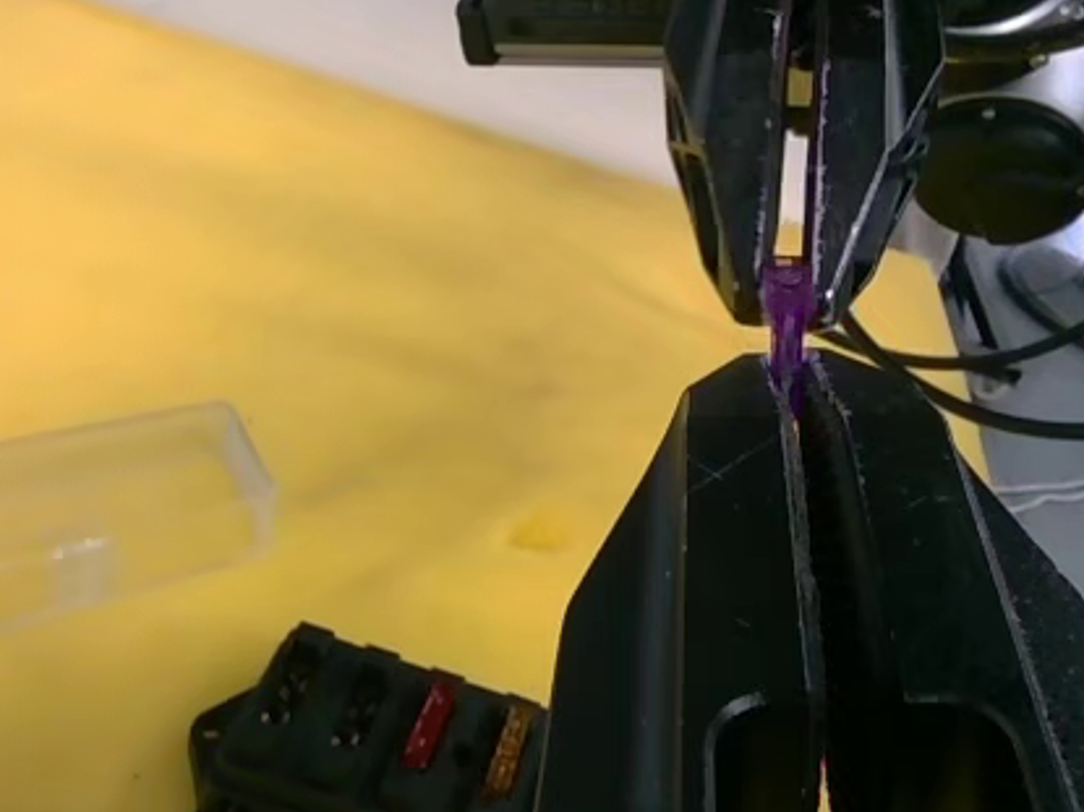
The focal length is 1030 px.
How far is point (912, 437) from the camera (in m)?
0.077
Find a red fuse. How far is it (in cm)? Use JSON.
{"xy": [429, 732], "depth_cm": 20.9}
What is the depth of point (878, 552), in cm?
6.7
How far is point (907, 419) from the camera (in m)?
0.080
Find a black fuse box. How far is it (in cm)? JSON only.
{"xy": [364, 784], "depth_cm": 20.2}
